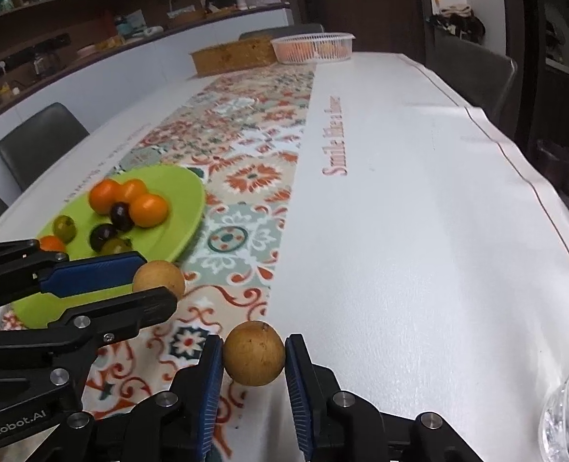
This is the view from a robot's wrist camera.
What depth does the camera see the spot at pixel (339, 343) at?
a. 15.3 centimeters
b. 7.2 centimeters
a
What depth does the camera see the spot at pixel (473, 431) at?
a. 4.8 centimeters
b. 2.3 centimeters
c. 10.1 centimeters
c
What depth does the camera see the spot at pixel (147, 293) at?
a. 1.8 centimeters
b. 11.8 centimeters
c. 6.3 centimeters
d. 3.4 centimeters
b
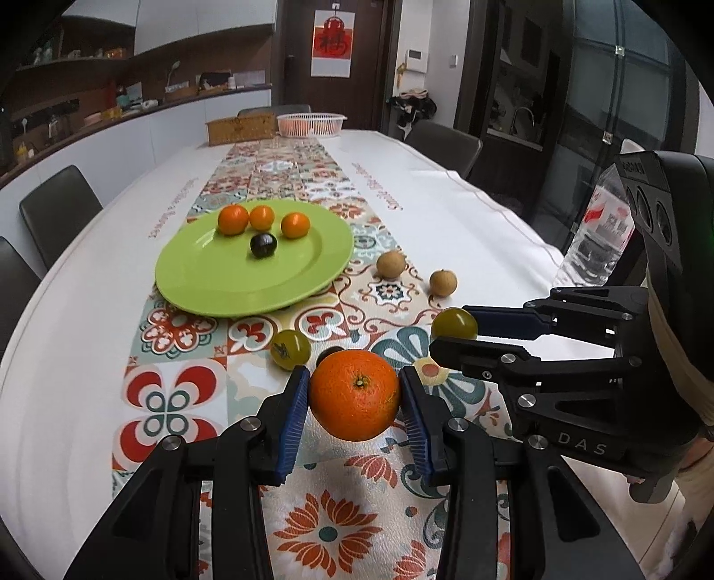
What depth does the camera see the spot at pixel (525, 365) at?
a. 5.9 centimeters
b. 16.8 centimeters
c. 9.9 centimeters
c
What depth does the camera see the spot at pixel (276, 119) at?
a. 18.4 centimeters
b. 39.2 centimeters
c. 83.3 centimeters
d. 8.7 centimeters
c
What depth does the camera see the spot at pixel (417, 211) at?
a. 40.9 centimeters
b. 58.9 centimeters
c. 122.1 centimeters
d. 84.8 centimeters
a
